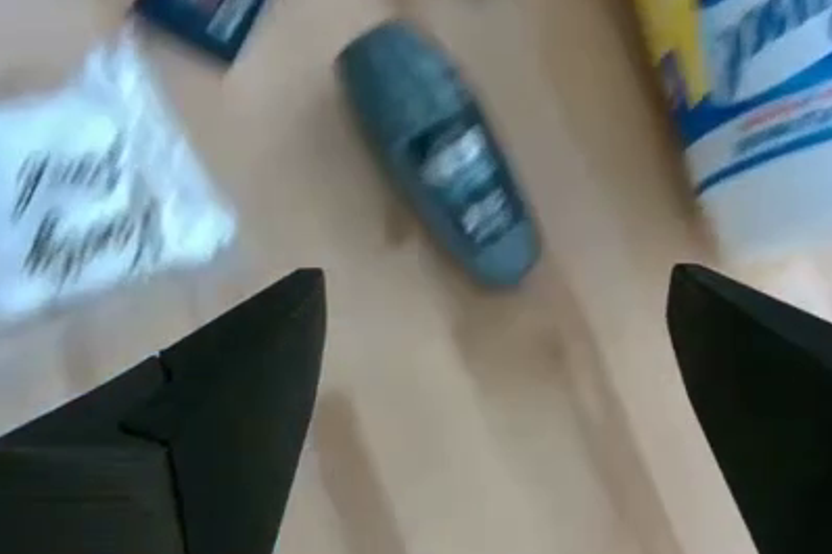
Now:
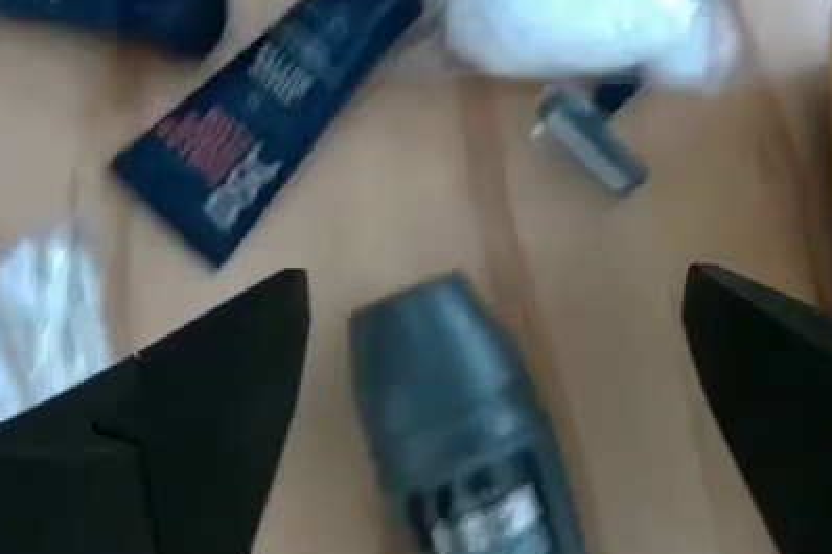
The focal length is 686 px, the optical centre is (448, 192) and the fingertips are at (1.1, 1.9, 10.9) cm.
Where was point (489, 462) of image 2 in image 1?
[447, 114]
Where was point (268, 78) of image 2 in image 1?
out of view
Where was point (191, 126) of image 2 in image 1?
out of view
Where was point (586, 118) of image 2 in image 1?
out of view
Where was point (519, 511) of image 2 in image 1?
[472, 143]
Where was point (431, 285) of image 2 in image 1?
[384, 26]
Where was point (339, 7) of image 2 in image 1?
out of view
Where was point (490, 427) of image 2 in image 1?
[441, 96]
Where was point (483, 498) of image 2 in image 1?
[450, 137]
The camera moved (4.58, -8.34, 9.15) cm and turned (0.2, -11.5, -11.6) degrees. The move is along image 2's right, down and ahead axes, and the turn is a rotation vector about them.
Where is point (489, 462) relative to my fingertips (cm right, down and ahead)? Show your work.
Same point in image 1: (447, 114)
Lens distortion: small
Corrected for the turn = (447, 114) rotated by (-0.2, 11.5, 11.6) degrees = (602, 130)
Parallax in y = 130 - 462 = -332 px
Pixels from centre = 130 - 192 = -62 px
Depth = (focal length * move down - pixels from centre * move ahead) / parallax = (686 * (-8.34) - (-62) * 9.15) / (-332) = (-5721.24 - (-567.3)) / (-332) = -5153.94 / (-332) = 15.5 cm
Right of the camera = (x - centre x) * depth / focal length = (489 - 448) * 15.5 / 686 = 0.9 cm
Down from the camera = (y - centre y) * depth / focal length = (462 - 192) * 15.5 / 686 = 6.1 cm
From the fingertips = (right, down, depth) - fingertips = (0.9, 6.1, 15.5) - (1.1, 1.9, 10.9) = (-0.2, 4.2, 4.6) cm
Between the fingers? no
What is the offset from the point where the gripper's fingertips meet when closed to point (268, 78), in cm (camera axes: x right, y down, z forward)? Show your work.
Same point in image 1: out of view, so can't triangulate
Depth by eye: about 19.6 cm
Right of the camera = (x - centre x) * depth / focal length = (268 - 448) * 19.6 / 686 = -5.1 cm
Down from the camera = (y - centre y) * depth / focal length = (78 - 192) * 19.6 / 686 = -3.3 cm
From the fingertips = (right, down, depth) - fingertips = (-5.1, -3.3, 19.6) - (1.1, 1.9, 10.9) = (-6.2, -5.2, 8.7) cm
Between the fingers? no
